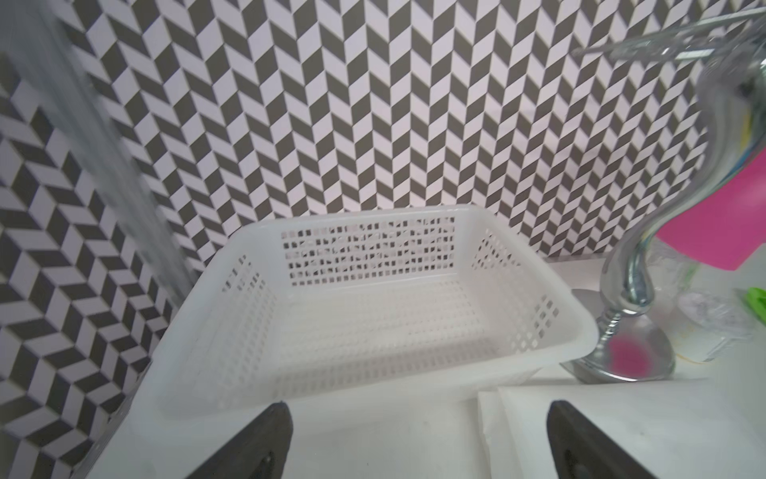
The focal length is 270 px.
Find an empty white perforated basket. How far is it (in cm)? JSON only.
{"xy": [369, 257], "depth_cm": 40.6}
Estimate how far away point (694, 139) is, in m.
0.44
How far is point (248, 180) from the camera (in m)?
0.36
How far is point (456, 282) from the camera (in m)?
0.43
